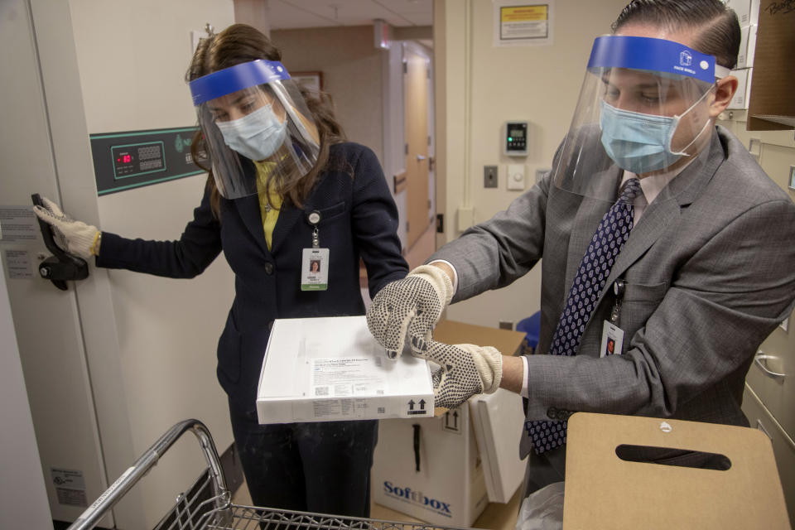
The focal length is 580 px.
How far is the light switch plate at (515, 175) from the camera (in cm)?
288.1
